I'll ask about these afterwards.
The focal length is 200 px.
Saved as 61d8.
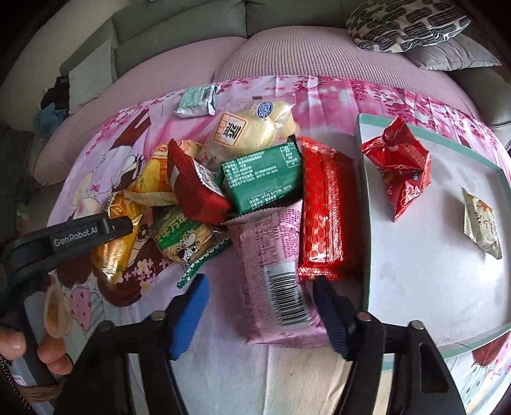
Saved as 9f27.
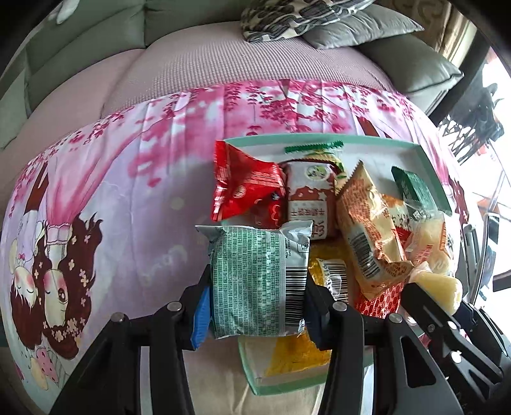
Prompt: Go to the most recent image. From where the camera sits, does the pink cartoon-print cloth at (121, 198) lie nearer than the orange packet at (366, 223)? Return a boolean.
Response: false

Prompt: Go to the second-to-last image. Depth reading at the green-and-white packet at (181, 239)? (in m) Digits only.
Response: 0.157

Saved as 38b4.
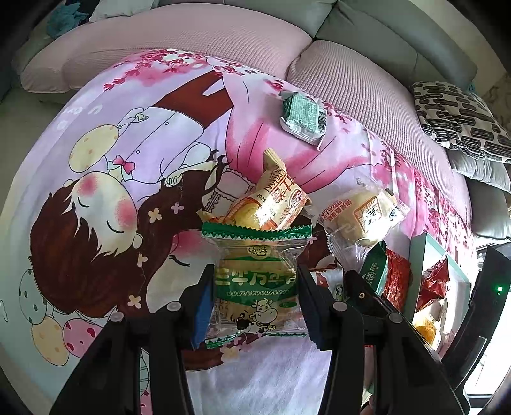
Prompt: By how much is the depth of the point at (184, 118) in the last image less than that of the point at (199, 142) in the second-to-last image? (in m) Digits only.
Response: 0.035

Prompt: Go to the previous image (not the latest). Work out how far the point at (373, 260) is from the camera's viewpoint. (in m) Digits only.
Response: 0.114

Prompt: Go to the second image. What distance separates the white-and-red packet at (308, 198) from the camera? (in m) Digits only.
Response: 0.153

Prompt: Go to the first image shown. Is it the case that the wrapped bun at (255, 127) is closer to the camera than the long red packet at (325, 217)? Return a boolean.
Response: false

